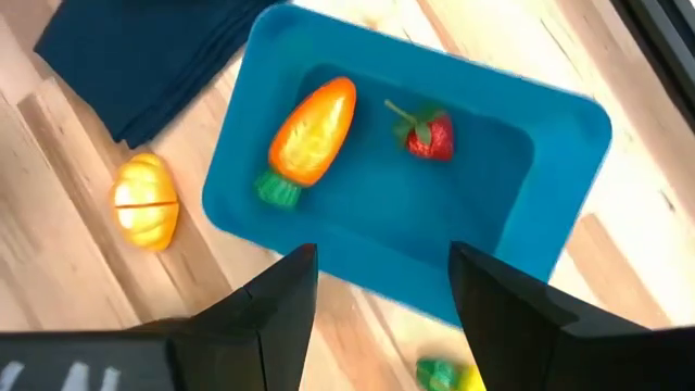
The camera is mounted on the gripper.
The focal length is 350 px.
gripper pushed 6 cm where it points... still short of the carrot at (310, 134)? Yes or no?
yes
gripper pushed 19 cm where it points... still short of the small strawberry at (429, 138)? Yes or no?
no
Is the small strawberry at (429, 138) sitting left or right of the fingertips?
right
